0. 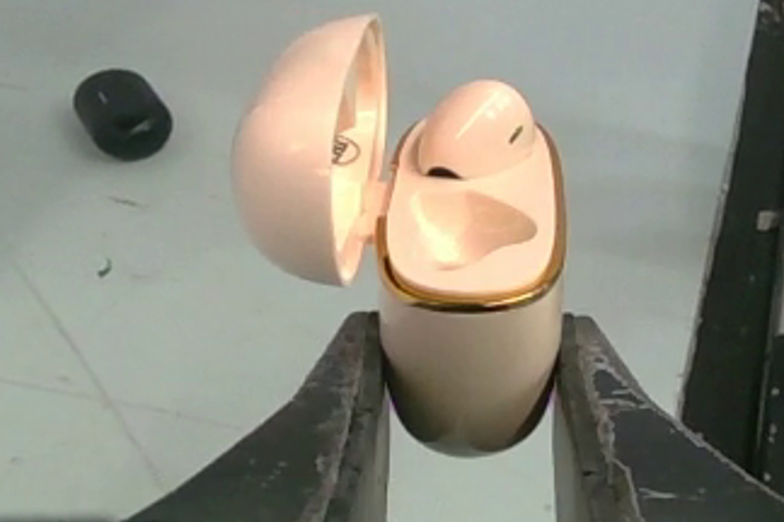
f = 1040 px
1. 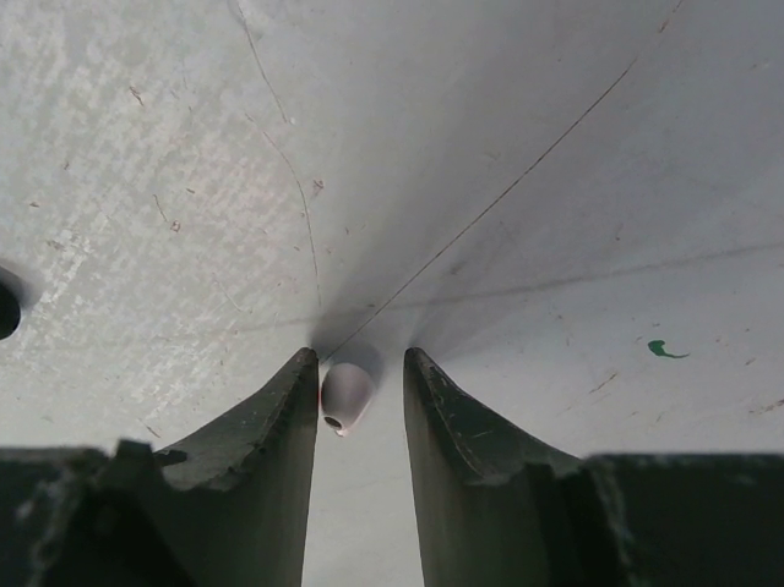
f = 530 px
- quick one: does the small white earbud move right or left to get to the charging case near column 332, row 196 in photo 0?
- left
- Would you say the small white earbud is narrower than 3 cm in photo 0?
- yes
